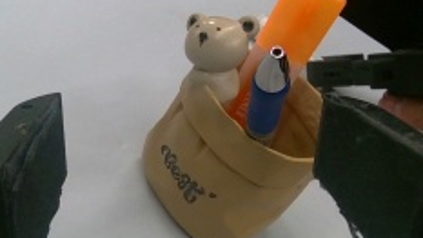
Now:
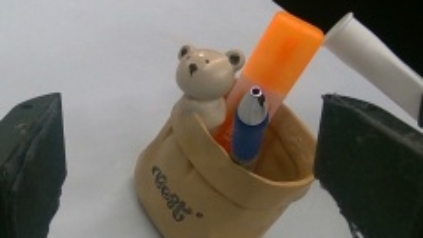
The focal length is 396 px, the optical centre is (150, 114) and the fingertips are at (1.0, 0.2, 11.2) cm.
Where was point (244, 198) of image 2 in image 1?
[260, 176]
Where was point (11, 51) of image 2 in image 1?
[12, 32]
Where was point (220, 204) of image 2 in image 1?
[235, 183]
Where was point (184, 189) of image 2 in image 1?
[195, 169]
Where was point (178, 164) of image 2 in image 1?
[189, 142]
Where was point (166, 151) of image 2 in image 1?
[175, 129]
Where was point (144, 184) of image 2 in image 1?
[153, 165]
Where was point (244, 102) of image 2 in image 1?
[261, 68]
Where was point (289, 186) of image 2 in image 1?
[309, 162]
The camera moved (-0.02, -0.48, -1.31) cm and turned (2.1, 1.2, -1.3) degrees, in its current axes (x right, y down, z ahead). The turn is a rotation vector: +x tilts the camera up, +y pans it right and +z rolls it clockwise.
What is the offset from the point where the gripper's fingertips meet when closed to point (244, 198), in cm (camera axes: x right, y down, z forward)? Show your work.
In image 1: (260, 176)
Lens distortion: small
With the camera's turn undone = (260, 176) rotated by (-2.1, -1.2, 1.3) degrees = (250, 193)
Disparity in x = 250 − 244 = 6 px, too small to triangulate
Estimated depth ≈ 17.6 cm
Right of the camera = (x − centre x) × depth / focal length = (244 − 150) × 17.6 / 396 = 4.2 cm
Down from the camera = (y − centre y) × depth / focal length = (198 − 114) × 17.6 / 396 = 3.7 cm
From the fingertips = (right, down, depth) − fingertips = (4.2, 3.7, 17.6) − (1.0, 0.2, 11.2) = (3.2, 3.5, 6.4) cm
Between the fingers? no
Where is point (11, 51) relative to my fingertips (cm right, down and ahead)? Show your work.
In image 1: (12, 32)
Lens distortion: small
With the camera's turn undone = (12, 32) rotated by (-2.1, -1.2, 1.3) degrees = (5, 43)
Disparity in y = 43 − 51 = -8 px, too small to triangulate
Estimated depth ≈ 30.6 cm
Right of the camera = (x − centre x) × depth / focal length = (11 − 150) × 30.6 / 396 = -10.7 cm
Down from the camera = (y − centre y) × depth / focal length = (51 − 114) × 30.6 / 396 = -4.9 cm
From the fingertips = (right, down, depth) − fingertips = (-10.7, -4.9, 30.6) − (1.0, 0.2, 11.2) = (-11.7, -5.1, 19.4) cm
Between the fingers? no
